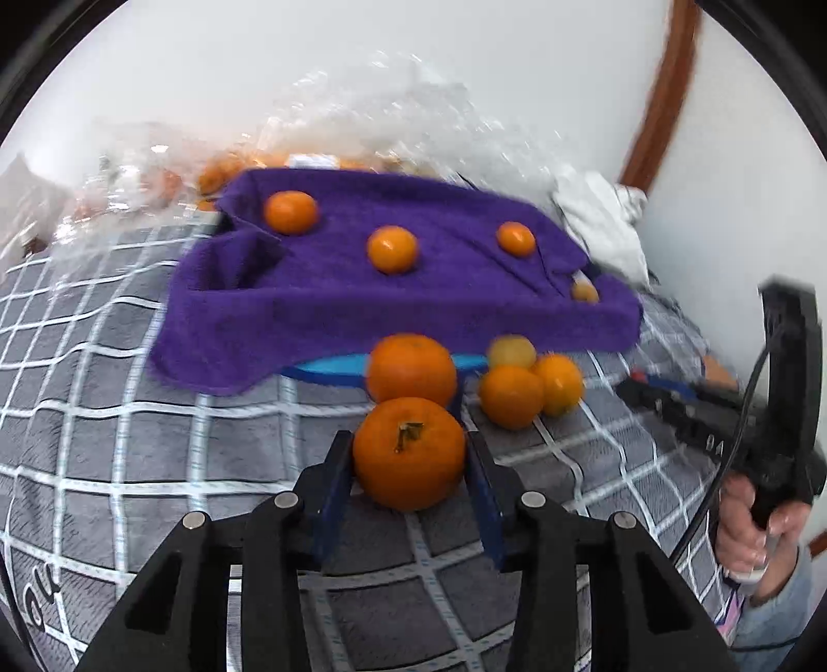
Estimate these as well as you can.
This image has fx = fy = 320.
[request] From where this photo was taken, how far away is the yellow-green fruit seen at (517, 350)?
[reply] 6.6 in
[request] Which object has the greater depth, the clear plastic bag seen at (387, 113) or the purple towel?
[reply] the clear plastic bag
